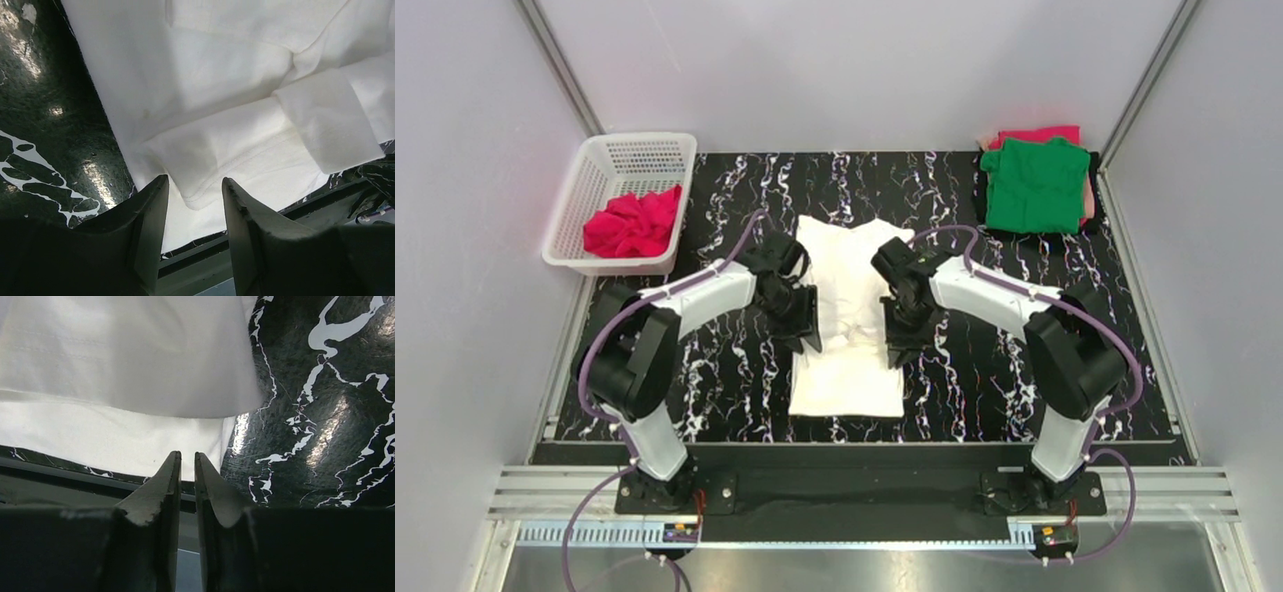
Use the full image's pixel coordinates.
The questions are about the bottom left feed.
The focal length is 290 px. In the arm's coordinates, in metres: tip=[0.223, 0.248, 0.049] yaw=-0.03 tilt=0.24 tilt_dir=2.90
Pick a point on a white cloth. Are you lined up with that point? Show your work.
White cloth: at (99, 322)
Where the gripper would land: (203, 402)
Gap right in the image ≈ -0.028 m
Gap up in the image ≈ 0.075 m
Image right, in the arm's axes = (cos(yaw), sin(yaw)) = (cos(-0.03), sin(-0.03)) = (1.000, -0.030)
Image up, in the arm's axes = (-sin(yaw), cos(yaw)) = (0.030, 1.000)
Move = gap right · image right + gap up · image up = -0.028 · (1.000, -0.030) + 0.075 · (0.030, 1.000) = (-0.026, 0.076) m
Target = tip + move = (0.223, 0.248) + (-0.026, 0.076) = (0.197, 0.324) m
Length of the move = √((-0.026)² + 0.076²) = 0.080 m
Lined up (within 0.02 m)? 0.080 ≥ 0.02, so no
